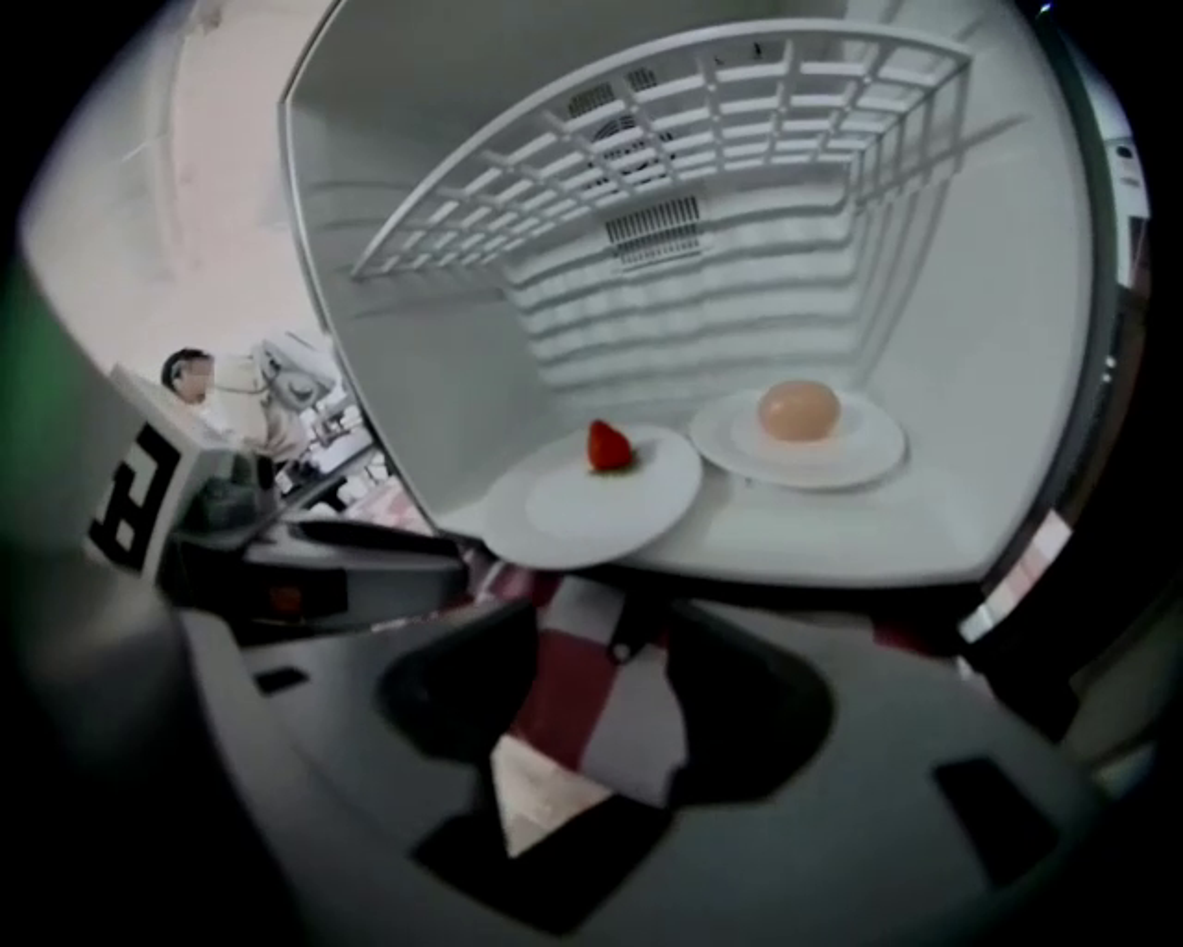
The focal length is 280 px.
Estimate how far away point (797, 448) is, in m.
0.162
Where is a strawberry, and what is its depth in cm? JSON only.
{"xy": [610, 452], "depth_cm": 19.3}
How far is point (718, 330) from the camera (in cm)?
23.8
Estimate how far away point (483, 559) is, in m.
0.238
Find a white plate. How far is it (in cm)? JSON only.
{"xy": [551, 515], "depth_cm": 18.9}
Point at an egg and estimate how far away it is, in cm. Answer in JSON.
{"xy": [795, 409], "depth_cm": 15.8}
